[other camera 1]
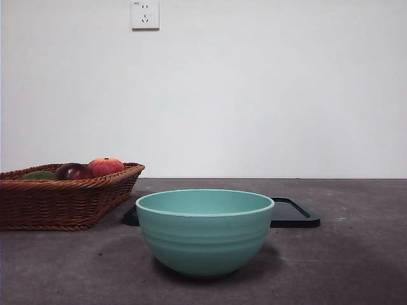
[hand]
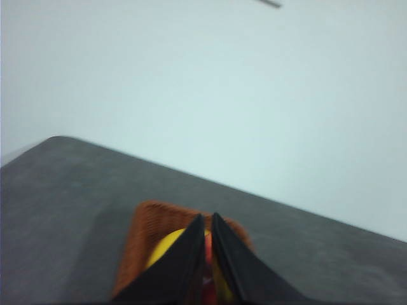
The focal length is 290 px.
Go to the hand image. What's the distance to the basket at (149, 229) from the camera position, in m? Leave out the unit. 0.479
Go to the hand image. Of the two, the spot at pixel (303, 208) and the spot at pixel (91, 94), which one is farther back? spot at pixel (303, 208)
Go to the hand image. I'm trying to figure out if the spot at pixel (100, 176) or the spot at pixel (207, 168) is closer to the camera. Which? spot at pixel (100, 176)
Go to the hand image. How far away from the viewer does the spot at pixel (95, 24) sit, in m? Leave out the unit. 0.658
